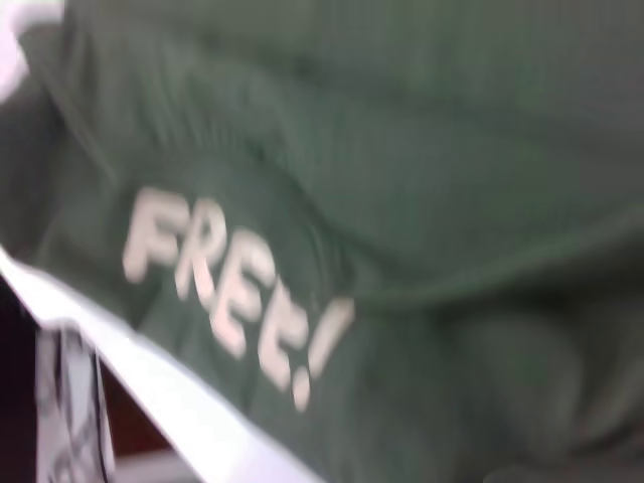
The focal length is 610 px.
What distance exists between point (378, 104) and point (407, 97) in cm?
1.4

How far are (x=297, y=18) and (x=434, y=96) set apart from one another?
3.91 inches

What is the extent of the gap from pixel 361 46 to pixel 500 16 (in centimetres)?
6.9

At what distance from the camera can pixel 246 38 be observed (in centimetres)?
34.1

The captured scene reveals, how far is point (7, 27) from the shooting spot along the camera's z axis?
0.579 metres

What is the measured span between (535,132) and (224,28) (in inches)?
7.95

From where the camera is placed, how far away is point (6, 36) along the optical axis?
57.9 centimetres

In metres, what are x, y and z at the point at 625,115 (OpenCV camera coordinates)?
(0.102, -0.044, 0.211)

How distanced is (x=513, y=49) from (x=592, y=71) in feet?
0.107

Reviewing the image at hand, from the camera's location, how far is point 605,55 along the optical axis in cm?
21.7

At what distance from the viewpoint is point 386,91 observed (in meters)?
0.277

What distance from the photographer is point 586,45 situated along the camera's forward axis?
0.221 meters

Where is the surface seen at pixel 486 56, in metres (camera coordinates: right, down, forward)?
(0.063, -0.074, 0.246)

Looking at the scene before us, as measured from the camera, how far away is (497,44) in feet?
0.799

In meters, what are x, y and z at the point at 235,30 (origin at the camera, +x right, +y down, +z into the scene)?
(-0.052, -0.120, 0.348)

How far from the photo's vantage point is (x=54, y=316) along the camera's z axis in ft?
1.491

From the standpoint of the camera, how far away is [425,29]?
0.266 metres

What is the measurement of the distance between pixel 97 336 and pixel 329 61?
0.247m
